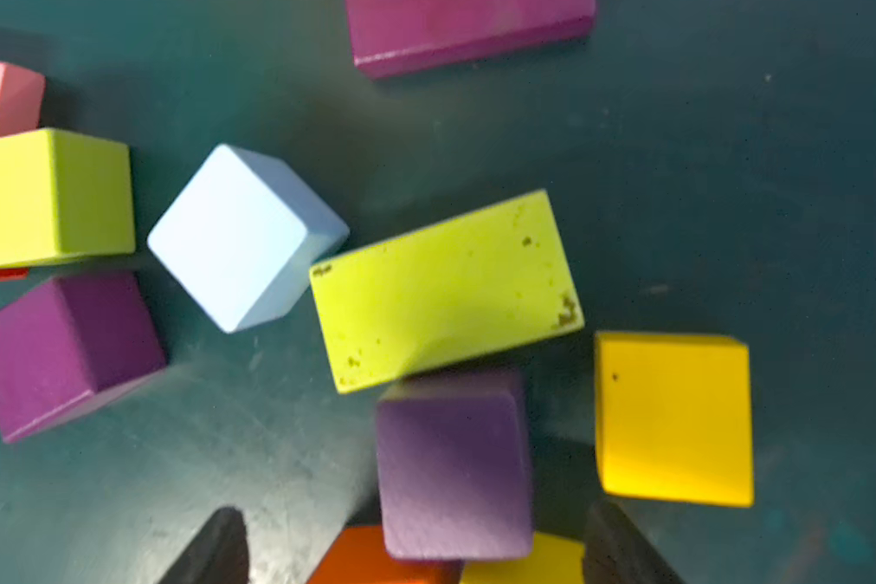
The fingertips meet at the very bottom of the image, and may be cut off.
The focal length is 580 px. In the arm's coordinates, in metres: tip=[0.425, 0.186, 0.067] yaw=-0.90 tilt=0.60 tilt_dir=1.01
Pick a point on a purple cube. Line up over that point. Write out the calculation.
Purple cube: pixel (451, 429)
Where the gripper would land: (431, 495)
Error right in the picture ~ 0.004 m
Error up in the picture ~ 0.012 m
Picture right, in the arm's axes = (cos(yaw), sin(yaw)) = (cos(-0.90), sin(-0.90)) = (0.622, -0.783)
Picture up, in the arm's axes = (-sin(yaw), cos(yaw)) = (0.783, 0.622)
Move = error right * picture right + error up * picture up = 0.004 * (0.622, -0.783) + 0.012 * (0.783, 0.622) = (0.012, 0.004) m
Goal = tip + move = (0.425, 0.186) + (0.012, 0.004) = (0.437, 0.190) m
Distance to move = sqrt(0.012**2 + 0.004**2) = 0.013 m
Lined up before the move (within 0.02 m)? 0.013 < 0.02, so yes
